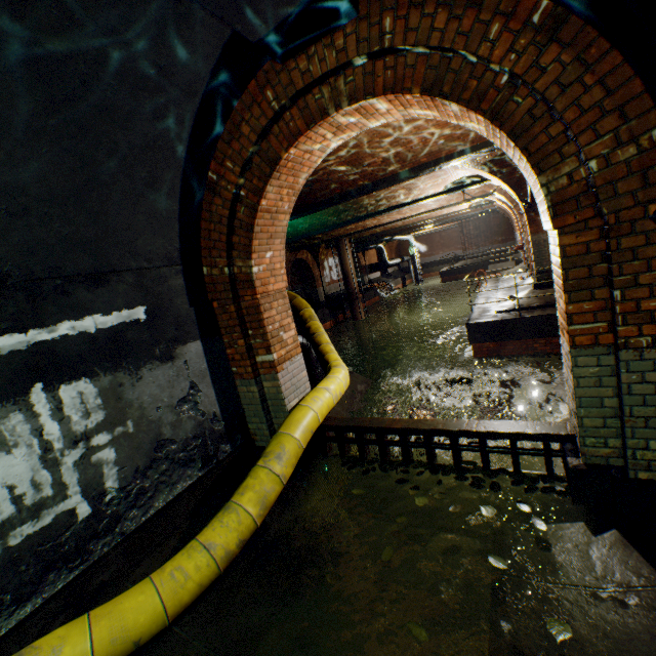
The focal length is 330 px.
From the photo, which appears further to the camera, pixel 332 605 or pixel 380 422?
pixel 380 422

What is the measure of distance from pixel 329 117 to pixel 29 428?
3823 mm

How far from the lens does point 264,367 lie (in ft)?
14.6

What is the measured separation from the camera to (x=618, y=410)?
2730mm

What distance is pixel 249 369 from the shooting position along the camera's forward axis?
4.39 meters

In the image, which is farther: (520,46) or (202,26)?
(202,26)

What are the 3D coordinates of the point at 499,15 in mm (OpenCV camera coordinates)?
(1214, -2206, 2318)

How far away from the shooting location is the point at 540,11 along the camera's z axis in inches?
87.1

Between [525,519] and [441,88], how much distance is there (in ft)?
12.7

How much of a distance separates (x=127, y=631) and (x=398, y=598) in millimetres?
2092

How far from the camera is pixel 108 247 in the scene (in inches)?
125

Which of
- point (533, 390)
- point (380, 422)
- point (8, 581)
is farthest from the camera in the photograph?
point (533, 390)

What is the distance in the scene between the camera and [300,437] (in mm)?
3990

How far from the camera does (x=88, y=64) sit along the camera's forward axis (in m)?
2.34

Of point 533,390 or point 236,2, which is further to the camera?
point 533,390

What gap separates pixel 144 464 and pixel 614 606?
404cm

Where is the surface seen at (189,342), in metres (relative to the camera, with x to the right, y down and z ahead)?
(-1.71, 0.18, 4.05)

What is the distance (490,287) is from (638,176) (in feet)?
50.3

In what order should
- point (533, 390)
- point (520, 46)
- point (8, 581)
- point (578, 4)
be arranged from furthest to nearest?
point (533, 390) > point (8, 581) > point (520, 46) > point (578, 4)

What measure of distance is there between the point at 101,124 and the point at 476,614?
16.0ft

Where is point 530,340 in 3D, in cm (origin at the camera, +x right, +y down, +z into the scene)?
(603, 38, 977)

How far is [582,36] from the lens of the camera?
7.06ft

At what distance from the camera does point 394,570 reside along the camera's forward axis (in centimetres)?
300
